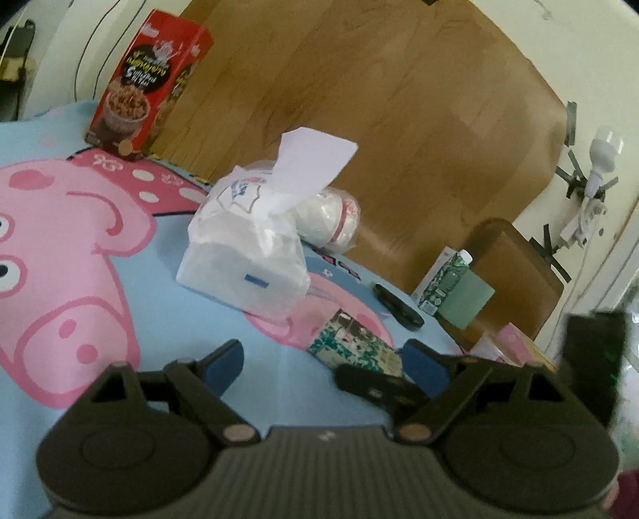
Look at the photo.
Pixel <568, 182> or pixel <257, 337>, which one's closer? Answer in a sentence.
The closer one is pixel <257, 337>.
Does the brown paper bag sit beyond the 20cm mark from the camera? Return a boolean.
I can't see the brown paper bag here.
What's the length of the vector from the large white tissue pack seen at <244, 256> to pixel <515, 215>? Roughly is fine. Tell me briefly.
Roughly 57cm in a straight line.
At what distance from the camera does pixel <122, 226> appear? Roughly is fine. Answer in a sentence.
It's roughly 19cm from the lens.
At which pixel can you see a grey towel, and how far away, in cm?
I don't see a grey towel.
